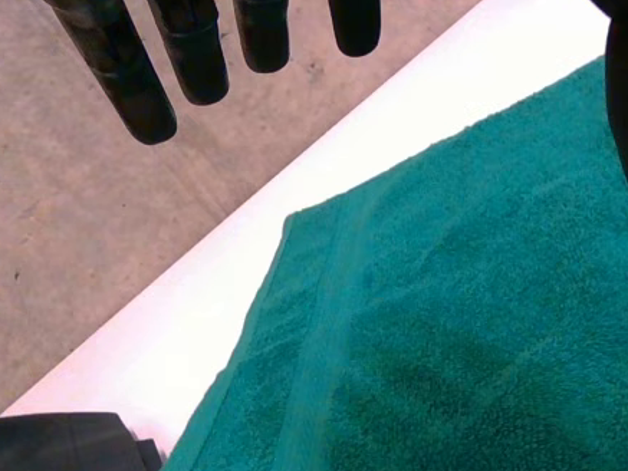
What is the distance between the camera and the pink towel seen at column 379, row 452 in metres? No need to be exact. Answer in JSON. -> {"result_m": null}
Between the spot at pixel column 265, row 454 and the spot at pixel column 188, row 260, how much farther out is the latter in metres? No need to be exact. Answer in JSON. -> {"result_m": 0.41}
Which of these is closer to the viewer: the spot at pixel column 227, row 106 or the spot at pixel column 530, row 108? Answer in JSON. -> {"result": "spot at pixel column 530, row 108"}
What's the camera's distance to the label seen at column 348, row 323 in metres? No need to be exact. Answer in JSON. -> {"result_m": null}
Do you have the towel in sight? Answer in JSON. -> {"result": true}
